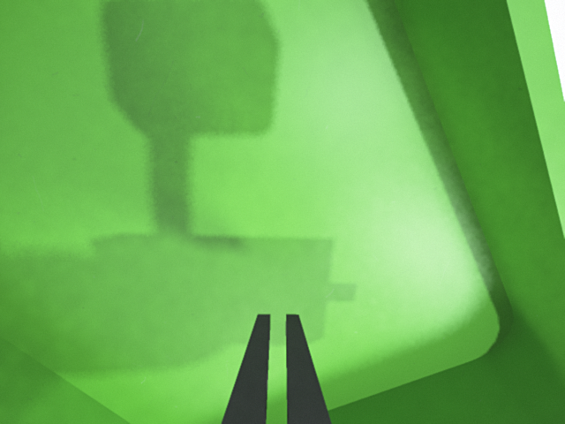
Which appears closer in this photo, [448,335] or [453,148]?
[453,148]

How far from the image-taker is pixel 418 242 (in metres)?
0.124

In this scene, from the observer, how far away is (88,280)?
137 mm

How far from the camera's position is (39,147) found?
0.109 m

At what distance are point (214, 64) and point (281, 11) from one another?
28mm

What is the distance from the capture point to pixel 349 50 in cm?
9.2

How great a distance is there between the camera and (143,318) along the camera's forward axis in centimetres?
14.8

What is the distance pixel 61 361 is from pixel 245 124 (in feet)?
0.615

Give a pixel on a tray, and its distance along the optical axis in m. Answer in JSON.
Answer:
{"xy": [281, 208], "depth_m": 0.118}

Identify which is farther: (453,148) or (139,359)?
(139,359)

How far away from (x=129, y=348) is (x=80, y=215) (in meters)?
0.088

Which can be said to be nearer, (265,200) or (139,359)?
(265,200)

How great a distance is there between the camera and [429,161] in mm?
108

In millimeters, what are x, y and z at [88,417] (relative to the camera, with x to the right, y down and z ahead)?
(-126, 134, 173)

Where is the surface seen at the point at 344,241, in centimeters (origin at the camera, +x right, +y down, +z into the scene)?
(2.9, 1.4, 12.5)

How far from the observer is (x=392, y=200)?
11.6cm

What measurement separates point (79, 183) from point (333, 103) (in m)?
0.112

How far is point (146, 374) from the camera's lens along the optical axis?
0.551 feet
